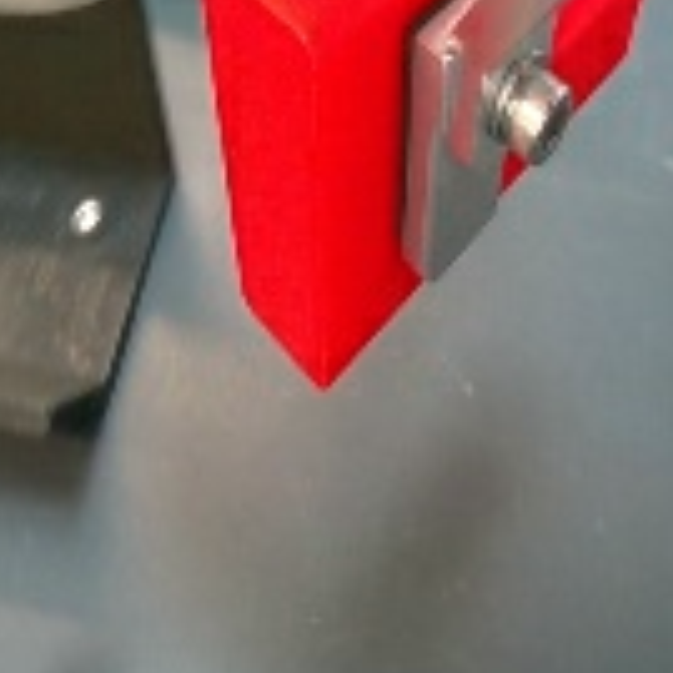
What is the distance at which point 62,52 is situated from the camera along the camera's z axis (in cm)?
26.5

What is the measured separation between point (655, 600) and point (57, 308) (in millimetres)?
205

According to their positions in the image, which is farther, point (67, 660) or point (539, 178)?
point (539, 178)

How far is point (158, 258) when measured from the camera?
0.287 metres

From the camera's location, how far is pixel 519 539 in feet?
0.789

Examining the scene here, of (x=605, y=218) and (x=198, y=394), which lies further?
(x=605, y=218)

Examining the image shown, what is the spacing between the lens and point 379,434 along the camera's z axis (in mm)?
256

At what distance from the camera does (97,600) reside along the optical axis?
23.4cm

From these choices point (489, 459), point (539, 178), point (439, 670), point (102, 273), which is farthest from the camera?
point (539, 178)

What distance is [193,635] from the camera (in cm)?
23.0

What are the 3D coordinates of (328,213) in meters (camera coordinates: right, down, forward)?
(-0.001, -0.014, 0.119)

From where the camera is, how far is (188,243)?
0.290 metres

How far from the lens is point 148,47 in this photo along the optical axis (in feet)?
0.853

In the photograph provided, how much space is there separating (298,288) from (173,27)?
23.7 cm

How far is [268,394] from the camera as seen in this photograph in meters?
0.263

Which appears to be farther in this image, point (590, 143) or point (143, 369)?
point (590, 143)

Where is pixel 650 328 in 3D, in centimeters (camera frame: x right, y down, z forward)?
(11.0, -0.2, 27.3)

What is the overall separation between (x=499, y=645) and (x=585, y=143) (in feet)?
0.519

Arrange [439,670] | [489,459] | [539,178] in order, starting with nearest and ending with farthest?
[439,670] → [489,459] → [539,178]

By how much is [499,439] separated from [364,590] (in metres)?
0.058

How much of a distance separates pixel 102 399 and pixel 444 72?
18.5 centimetres

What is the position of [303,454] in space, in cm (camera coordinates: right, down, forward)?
(-1.0, 2.8, 25.4)

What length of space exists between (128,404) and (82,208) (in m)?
0.059
